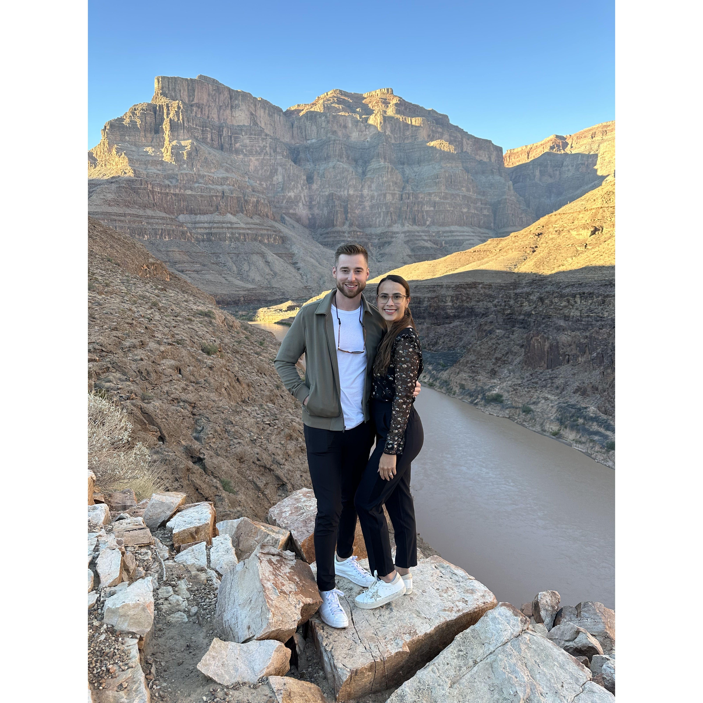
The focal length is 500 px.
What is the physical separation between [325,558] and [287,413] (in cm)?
753

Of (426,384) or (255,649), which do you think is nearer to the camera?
(255,649)

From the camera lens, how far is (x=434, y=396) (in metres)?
23.4

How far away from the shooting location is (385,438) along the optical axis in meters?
2.48

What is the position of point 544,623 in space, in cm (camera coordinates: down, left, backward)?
(266, -190, -488)

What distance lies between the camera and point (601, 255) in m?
26.3

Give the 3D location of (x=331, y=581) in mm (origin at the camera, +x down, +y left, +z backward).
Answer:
(1240, 109, -2686)

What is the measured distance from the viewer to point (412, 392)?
2455 millimetres

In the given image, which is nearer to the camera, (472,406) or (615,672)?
(615,672)

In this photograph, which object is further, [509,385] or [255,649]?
[509,385]

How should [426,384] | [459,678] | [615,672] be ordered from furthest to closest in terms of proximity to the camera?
1. [426,384]
2. [459,678]
3. [615,672]

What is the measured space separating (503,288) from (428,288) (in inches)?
227

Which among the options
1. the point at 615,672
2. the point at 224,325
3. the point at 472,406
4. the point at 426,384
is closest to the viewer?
the point at 615,672

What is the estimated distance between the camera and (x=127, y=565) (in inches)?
113

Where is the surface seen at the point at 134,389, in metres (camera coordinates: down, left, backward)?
(0.58, 3.28, -7.55)

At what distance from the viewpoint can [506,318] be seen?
26.8 metres

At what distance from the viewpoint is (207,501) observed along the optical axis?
5027 mm

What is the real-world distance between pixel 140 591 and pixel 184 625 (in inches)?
12.9

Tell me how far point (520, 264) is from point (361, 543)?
32.7 m

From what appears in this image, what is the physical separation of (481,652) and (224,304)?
208 feet

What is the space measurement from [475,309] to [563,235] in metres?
8.14

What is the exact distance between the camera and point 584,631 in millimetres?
3877

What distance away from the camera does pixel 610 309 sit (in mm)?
20984
